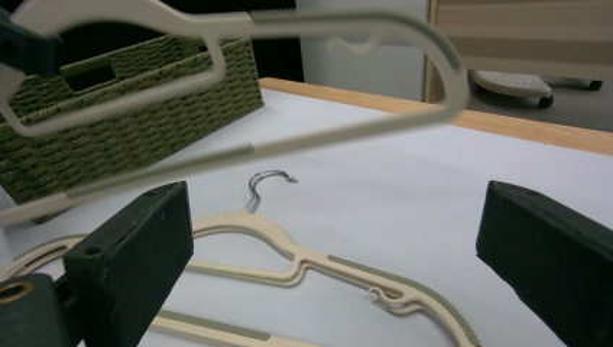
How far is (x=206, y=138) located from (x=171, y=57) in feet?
0.942

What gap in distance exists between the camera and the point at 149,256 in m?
0.070

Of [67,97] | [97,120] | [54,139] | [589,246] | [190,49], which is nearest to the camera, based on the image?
[589,246]

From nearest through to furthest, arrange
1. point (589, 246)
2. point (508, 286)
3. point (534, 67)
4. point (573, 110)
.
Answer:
point (589, 246)
point (508, 286)
point (534, 67)
point (573, 110)

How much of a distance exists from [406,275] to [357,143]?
21.3 cm

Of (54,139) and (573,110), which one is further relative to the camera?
(573,110)

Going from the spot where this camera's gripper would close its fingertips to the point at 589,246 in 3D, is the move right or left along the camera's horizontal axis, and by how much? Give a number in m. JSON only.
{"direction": "right", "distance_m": 0.047}

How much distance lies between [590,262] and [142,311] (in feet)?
0.303

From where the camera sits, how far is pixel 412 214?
0.302 metres

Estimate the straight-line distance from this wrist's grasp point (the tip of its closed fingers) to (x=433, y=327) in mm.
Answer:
161

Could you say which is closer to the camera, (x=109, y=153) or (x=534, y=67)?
(x=109, y=153)

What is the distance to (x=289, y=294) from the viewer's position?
250mm

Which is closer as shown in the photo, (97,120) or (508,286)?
(508,286)

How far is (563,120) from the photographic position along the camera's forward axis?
4.810 feet

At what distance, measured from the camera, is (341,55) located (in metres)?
1.663

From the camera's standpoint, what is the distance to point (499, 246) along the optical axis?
8.4 centimetres

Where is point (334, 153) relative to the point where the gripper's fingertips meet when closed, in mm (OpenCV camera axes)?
(28, -32, 299)

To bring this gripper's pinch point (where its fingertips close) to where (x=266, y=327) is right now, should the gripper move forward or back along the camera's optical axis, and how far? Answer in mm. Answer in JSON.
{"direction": "forward", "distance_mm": 118}

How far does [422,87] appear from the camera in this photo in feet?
4.866

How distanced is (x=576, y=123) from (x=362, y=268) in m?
1.696

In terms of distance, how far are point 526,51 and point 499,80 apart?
1.721ft

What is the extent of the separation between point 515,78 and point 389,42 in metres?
0.749

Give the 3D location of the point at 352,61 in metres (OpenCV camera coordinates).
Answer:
(0.241, -0.587, 1.648)

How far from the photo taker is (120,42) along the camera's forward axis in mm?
978

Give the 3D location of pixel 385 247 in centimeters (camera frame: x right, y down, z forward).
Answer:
(6.9, 6.5, 27.4)

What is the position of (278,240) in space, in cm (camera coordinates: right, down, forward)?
(-2.6, 6.4, 29.6)

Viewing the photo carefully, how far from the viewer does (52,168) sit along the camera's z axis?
1.200 feet
